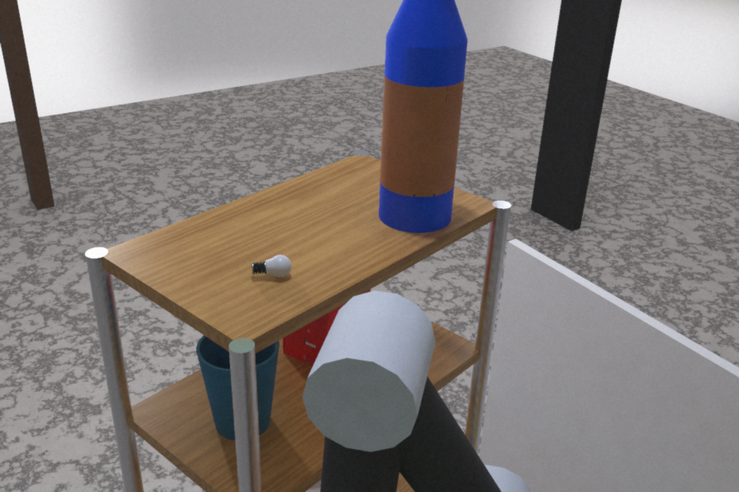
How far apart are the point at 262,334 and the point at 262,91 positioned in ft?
16.541

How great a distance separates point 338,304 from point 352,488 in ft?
0.798

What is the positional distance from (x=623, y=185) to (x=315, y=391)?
406.7 centimetres

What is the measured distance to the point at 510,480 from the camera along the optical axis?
0.554m

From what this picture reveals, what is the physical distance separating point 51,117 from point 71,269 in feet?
6.631

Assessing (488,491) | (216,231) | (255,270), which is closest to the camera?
(488,491)

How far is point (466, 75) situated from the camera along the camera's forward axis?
5996mm

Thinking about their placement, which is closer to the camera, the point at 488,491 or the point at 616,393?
the point at 488,491

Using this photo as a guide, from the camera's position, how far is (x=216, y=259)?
0.712 meters

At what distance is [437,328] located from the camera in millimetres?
961

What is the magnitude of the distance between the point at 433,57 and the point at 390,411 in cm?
38.6

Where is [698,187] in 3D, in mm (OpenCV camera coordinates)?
(1804, -323, 4210)

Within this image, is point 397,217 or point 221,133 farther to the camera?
point 221,133

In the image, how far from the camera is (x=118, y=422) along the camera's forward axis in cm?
80.1

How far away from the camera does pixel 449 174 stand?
2.482ft

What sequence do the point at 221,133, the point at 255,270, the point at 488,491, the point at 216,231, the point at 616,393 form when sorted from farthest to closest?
the point at 221,133
the point at 616,393
the point at 216,231
the point at 255,270
the point at 488,491

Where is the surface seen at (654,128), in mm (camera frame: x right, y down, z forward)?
(1870, -770, 5037)

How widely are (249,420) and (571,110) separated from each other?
3.146 metres

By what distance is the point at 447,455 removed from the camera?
0.458 metres

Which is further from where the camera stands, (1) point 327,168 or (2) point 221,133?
(2) point 221,133

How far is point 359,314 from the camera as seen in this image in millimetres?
430

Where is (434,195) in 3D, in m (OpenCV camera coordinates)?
(0.064, -0.050, 0.755)

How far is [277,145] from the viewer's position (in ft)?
14.948
